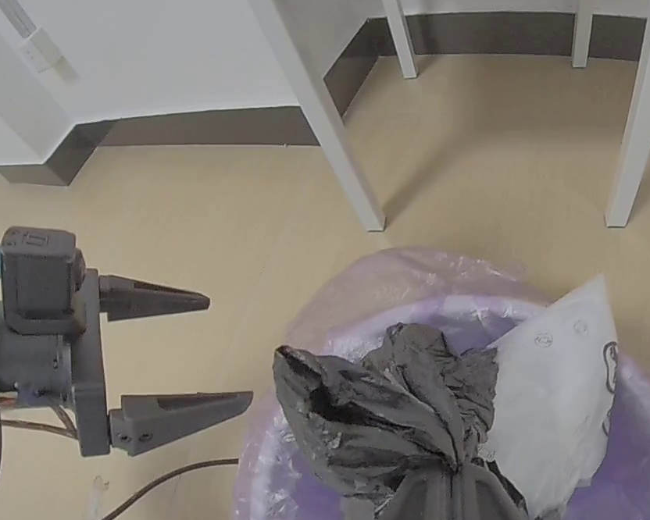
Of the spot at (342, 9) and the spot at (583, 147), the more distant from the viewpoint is the spot at (342, 9).
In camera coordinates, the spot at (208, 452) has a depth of 20 inches.
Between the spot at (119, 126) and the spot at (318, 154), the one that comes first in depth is the spot at (318, 154).
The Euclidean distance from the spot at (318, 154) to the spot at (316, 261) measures 9 inches.
